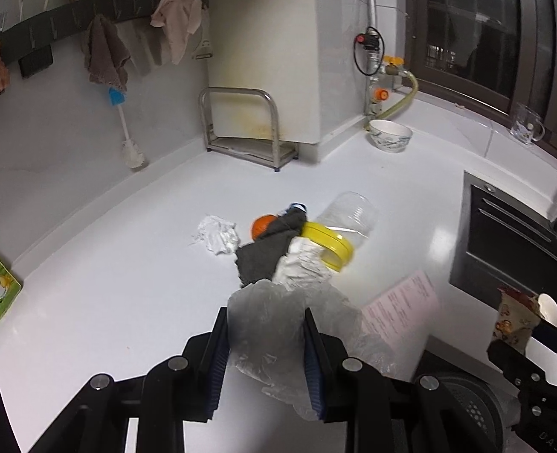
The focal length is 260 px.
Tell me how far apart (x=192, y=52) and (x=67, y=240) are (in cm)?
46.6

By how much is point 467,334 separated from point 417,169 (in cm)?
42.2

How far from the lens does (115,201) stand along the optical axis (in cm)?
46.9

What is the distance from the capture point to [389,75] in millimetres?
612

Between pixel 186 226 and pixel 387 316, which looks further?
pixel 186 226

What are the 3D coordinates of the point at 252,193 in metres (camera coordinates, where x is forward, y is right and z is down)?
(0.478, -0.048, -0.061)

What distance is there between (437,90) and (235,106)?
64.2 centimetres

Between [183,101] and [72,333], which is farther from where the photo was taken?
[183,101]

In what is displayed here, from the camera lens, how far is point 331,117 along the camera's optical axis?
56.4 cm

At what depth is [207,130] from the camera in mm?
592

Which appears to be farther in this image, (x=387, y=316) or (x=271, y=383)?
(x=387, y=316)

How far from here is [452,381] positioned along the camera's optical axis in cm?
21.0

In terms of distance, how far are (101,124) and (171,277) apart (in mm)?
332

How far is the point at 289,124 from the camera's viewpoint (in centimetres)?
46.5

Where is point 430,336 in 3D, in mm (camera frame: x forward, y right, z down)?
(257, 186, 127)

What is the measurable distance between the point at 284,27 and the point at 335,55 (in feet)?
0.495

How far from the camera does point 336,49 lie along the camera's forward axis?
1.523 feet

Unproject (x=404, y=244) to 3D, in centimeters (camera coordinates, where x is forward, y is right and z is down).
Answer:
(37.2, 19.6, 2.5)

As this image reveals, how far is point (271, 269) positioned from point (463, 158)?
0.667 meters

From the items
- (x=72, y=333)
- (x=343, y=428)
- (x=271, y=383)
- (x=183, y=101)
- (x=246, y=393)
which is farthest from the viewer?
(x=183, y=101)

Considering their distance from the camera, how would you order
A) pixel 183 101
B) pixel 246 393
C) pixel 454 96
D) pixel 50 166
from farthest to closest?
pixel 454 96 > pixel 183 101 > pixel 50 166 > pixel 246 393

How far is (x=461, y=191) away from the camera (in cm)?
49.7

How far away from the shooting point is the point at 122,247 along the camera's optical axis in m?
0.378
